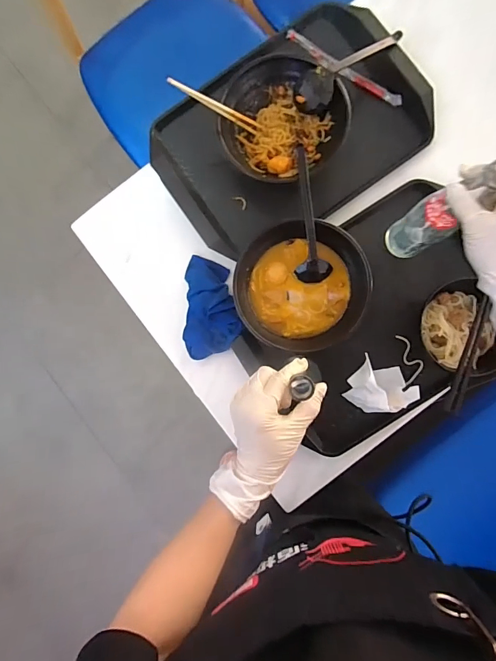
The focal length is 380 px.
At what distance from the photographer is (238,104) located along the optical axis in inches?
22.67

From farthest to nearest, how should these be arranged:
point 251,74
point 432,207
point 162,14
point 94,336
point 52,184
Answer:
point 52,184, point 94,336, point 162,14, point 251,74, point 432,207

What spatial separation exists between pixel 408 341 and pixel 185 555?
1.439 ft

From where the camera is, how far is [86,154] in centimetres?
147.8

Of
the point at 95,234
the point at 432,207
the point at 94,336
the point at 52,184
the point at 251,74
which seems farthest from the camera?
the point at 52,184

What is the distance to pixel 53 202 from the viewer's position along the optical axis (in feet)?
5.022

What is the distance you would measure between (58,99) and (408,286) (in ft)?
4.839

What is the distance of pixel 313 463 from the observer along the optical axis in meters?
0.598

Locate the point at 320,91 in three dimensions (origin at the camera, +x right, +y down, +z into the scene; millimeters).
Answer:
(105, -347, 545)

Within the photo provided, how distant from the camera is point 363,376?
22.90 inches

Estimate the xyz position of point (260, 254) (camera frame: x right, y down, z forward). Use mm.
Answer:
(19, -114, 562)

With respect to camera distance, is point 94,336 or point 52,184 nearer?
point 94,336

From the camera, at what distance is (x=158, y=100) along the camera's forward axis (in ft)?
3.393

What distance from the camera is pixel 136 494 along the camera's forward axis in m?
1.384

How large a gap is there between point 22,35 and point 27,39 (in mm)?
24

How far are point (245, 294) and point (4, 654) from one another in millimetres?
1959

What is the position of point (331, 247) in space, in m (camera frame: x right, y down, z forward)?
(0.127, -0.127, 0.570)

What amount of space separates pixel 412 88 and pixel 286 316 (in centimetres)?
41.4

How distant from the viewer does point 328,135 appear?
0.578 meters

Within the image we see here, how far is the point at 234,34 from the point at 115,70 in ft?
1.094

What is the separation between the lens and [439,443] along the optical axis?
791mm

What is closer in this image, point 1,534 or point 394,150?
point 394,150

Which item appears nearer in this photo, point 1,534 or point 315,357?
point 315,357
